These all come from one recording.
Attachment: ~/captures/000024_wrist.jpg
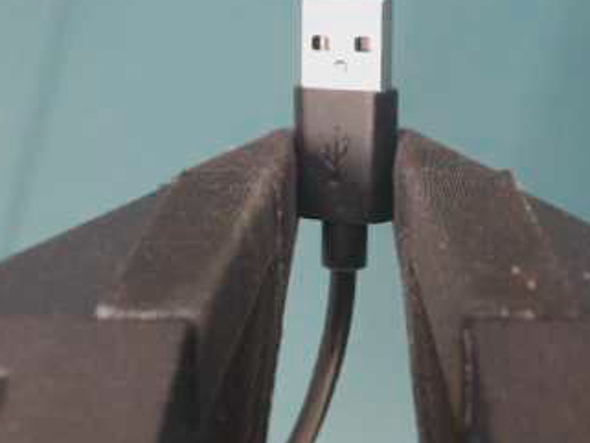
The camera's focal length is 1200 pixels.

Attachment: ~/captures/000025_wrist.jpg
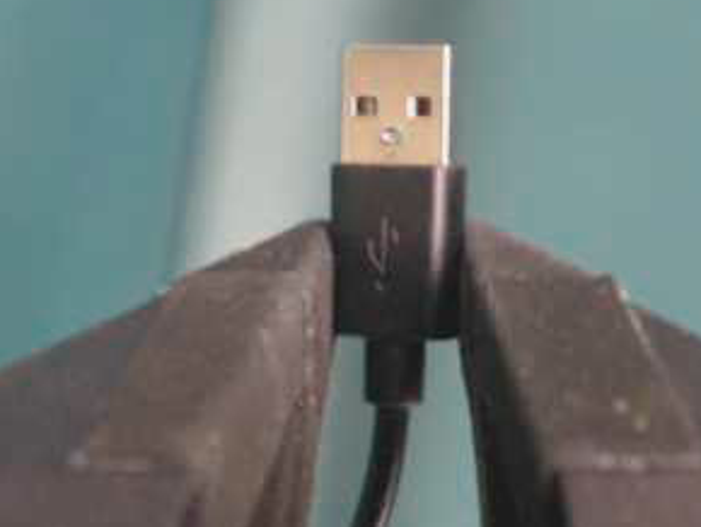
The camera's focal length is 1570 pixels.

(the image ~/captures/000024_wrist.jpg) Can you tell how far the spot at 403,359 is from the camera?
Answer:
12.0 inches
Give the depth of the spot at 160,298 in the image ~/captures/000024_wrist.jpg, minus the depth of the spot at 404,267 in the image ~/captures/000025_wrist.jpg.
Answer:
-2.6 inches
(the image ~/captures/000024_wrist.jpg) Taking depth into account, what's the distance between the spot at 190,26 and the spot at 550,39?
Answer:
3.6 inches
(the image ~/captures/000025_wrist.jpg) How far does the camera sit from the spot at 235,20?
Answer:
15.5 inches
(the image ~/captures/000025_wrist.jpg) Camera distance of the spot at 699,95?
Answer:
14.8 inches
